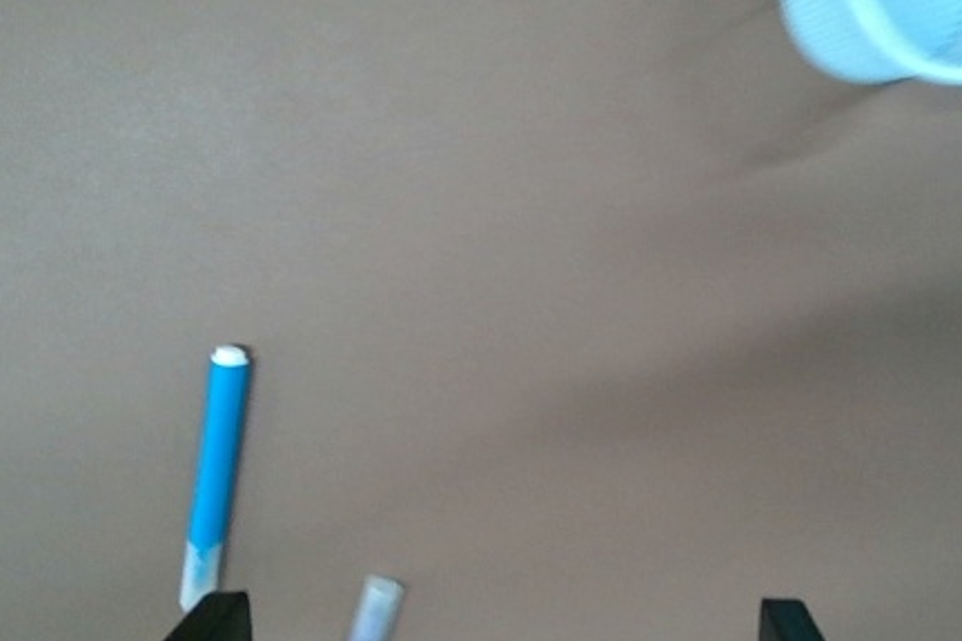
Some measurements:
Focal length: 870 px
Sliding the blue marker near 214,472 straight sideways out of the frame, which way is the shorter trip, right or left? Left.
Measuring the gap starting at the gripper and ending at the blue marker near 214,472, which direction would the ruler point, from the camera's view, right or left? Left.
